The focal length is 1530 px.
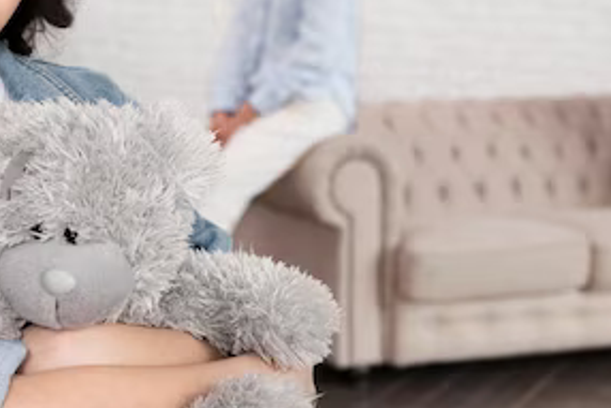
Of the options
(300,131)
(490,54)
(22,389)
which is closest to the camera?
(22,389)

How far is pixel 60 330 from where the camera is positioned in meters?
1.06

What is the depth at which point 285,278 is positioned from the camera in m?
1.14

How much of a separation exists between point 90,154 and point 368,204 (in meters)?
3.33

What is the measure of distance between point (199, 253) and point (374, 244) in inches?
128

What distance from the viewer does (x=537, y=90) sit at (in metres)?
7.00

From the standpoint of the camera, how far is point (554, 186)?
5.15 metres

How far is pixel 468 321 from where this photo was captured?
4.52m

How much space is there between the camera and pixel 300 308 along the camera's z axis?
112 centimetres

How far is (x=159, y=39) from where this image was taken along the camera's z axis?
7.56m

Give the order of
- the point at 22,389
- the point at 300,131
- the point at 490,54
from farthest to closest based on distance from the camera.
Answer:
the point at 490,54
the point at 300,131
the point at 22,389

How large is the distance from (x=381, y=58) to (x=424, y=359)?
301 centimetres

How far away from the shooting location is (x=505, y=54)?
702 centimetres

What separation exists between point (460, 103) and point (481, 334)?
95 cm

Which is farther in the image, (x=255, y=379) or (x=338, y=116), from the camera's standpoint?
(x=338, y=116)

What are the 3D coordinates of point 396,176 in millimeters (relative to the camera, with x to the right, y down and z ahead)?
(259, -79, 4366)

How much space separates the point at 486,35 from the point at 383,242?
285cm

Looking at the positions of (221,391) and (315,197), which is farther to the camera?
(315,197)

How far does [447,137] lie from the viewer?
16.4ft

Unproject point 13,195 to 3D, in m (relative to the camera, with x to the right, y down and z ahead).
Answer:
(-0.20, -0.01, 1.04)

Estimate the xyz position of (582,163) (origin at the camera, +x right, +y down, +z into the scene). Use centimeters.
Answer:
(94, -14, 521)

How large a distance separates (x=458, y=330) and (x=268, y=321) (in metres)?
3.44

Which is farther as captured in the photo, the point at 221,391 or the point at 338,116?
the point at 338,116
